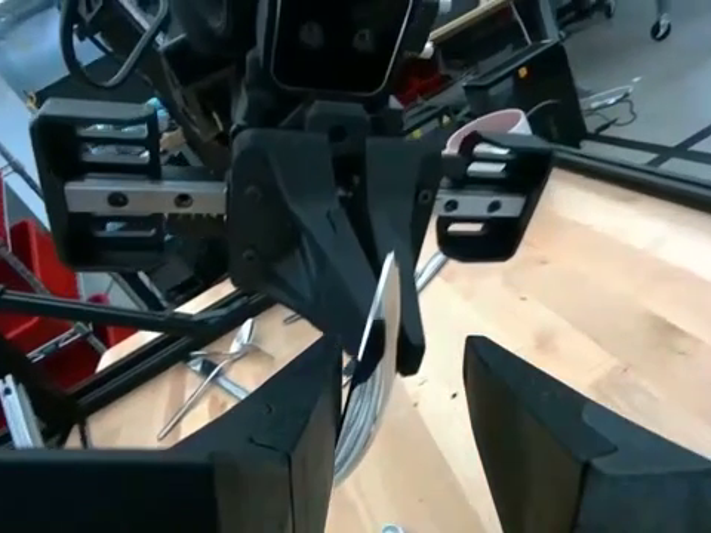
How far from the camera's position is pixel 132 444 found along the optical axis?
543 millimetres

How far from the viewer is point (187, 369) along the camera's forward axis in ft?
2.057

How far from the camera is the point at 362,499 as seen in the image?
340 millimetres

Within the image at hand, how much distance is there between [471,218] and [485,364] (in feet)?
0.393

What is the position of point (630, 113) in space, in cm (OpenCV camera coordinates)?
(146.3, -81.6, 253.1)

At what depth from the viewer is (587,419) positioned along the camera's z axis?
6.7 cm

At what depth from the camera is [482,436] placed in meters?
0.092

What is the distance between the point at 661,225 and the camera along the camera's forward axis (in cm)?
41.9

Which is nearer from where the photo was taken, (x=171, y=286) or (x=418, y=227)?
(x=418, y=227)

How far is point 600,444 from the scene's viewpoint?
60 millimetres

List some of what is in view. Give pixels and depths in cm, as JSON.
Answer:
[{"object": "blade", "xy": [381, 314], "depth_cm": 11.8}]

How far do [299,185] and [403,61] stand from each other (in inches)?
2.56

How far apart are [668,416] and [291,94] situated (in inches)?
11.11

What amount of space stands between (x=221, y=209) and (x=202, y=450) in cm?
11.7

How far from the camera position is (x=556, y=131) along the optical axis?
2511 mm

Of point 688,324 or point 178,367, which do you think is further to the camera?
point 178,367

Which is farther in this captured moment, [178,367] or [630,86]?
[630,86]

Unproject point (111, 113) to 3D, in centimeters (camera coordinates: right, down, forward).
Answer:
(-7.2, -4.6, 14.2)
